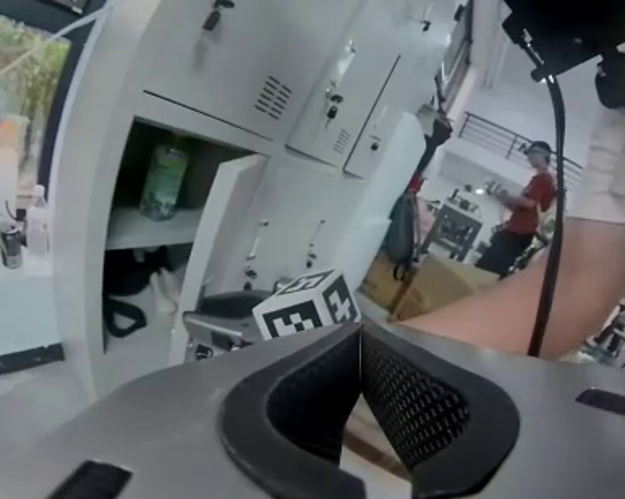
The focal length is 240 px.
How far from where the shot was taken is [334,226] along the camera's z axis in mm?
913

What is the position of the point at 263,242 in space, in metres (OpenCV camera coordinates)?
(-0.123, -0.017, 0.616)

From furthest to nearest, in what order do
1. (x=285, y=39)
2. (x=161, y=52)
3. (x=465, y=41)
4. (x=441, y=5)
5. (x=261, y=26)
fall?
(x=465, y=41), (x=441, y=5), (x=285, y=39), (x=261, y=26), (x=161, y=52)

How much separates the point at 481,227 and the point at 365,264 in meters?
1.158

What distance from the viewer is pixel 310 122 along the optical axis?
0.478m

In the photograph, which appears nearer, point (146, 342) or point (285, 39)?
point (285, 39)

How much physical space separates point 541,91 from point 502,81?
38.01 inches

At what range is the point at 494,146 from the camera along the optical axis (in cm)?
448.2

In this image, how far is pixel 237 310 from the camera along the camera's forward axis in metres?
0.328

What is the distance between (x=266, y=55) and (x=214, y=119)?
0.131 metres

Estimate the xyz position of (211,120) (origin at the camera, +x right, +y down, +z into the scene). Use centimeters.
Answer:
(-15.6, -18.3, 32.5)

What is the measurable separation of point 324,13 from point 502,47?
5821mm

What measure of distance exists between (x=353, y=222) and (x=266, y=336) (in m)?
0.860

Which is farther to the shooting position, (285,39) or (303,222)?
(303,222)

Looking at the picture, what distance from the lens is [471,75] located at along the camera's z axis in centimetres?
402.5

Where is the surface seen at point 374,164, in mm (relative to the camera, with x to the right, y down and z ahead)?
(240, -330, 893)

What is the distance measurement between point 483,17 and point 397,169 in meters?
4.763

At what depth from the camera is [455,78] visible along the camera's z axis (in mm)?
3866

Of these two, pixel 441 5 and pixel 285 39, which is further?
pixel 441 5

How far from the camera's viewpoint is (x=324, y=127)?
0.523 m

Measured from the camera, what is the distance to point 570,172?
3.686 metres

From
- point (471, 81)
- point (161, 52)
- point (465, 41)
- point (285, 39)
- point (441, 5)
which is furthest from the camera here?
point (471, 81)

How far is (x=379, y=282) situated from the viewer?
4.951 ft
